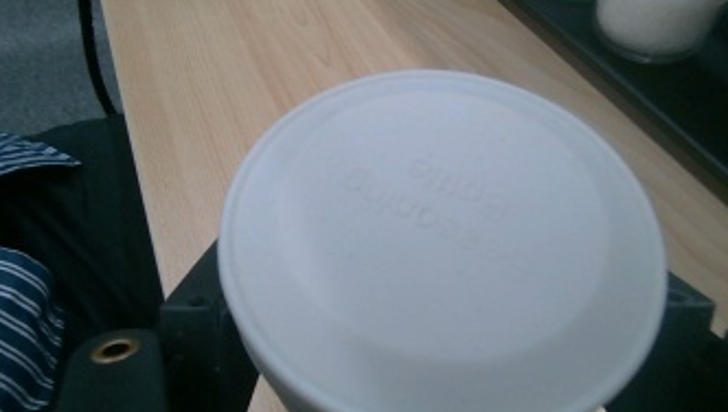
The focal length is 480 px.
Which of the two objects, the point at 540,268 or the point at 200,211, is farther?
the point at 200,211

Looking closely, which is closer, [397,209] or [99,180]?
[397,209]

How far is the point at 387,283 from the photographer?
2.47 inches

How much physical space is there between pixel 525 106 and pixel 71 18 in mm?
1803

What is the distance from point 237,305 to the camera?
61mm

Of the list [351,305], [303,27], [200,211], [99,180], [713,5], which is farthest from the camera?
[303,27]

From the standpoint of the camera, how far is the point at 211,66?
0.998 ft

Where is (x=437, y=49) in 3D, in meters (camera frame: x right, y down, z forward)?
(0.048, -0.103, 0.315)

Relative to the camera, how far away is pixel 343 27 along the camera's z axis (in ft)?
1.08

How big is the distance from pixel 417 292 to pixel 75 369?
4.6cm

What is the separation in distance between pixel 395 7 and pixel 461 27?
1.99 inches

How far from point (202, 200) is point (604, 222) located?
0.21 meters

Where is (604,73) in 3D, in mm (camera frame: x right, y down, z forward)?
(142, -78, 282)

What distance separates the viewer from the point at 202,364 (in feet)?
0.23

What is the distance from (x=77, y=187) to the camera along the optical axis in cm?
29.1

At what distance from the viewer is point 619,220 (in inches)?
2.67

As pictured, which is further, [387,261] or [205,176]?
[205,176]

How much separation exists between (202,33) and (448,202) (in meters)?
0.31

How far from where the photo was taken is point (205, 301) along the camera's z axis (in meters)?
0.07

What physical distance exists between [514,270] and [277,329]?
0.106 feet

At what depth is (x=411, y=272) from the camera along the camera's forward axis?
6.4cm

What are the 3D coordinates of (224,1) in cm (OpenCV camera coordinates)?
(-10.2, -15.0, 35.2)

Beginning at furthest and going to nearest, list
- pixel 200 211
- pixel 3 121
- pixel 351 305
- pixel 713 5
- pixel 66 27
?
pixel 66 27 > pixel 3 121 > pixel 713 5 > pixel 200 211 > pixel 351 305
